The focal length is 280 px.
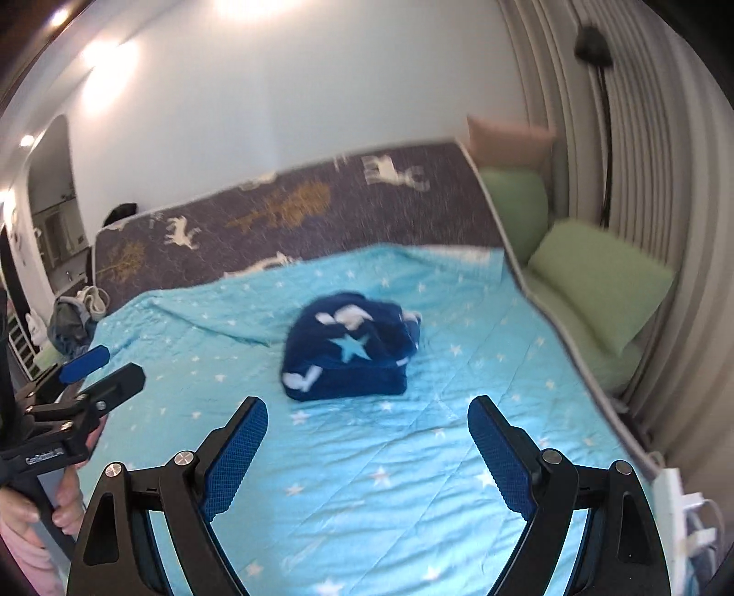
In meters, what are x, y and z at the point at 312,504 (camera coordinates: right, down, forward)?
(-0.063, 0.196, 0.257)

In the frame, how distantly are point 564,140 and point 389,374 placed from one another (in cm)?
122.6

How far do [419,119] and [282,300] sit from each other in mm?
984

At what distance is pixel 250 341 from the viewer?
70.6 cm

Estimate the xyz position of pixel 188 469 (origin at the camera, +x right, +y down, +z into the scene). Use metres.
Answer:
(-0.052, 0.042, 0.060)

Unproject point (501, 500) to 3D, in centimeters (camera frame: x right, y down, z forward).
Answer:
(15.5, 21.0, 26.2)

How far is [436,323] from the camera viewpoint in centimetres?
61.8

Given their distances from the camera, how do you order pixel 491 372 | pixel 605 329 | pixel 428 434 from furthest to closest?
pixel 605 329 > pixel 491 372 > pixel 428 434

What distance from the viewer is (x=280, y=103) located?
3.090ft

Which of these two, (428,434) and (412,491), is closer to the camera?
(412,491)

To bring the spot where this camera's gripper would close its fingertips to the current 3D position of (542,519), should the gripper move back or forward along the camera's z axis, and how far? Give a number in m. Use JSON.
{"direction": "back", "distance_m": 0.085}

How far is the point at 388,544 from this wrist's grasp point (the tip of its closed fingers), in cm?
20.4

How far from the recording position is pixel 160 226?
3.308 ft

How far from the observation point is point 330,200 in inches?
38.13

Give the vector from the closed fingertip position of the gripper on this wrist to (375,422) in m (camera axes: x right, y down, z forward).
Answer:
(0.006, 0.096, 0.238)

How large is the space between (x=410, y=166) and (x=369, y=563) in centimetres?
115.1

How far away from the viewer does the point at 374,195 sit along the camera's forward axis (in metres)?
0.951

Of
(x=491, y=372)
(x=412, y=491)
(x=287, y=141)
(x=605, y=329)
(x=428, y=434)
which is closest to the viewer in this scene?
(x=412, y=491)

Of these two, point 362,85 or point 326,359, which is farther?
point 362,85

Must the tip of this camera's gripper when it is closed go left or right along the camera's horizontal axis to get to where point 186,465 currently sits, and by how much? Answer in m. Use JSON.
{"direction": "left", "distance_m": 0.054}

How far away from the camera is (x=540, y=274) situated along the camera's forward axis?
2.900ft

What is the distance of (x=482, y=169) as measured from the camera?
950mm

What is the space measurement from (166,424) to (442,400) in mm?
473

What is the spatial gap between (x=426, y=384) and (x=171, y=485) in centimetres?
41.7

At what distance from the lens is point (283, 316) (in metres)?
0.743

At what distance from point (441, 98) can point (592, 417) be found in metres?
1.314

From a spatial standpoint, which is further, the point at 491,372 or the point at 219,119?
the point at 219,119
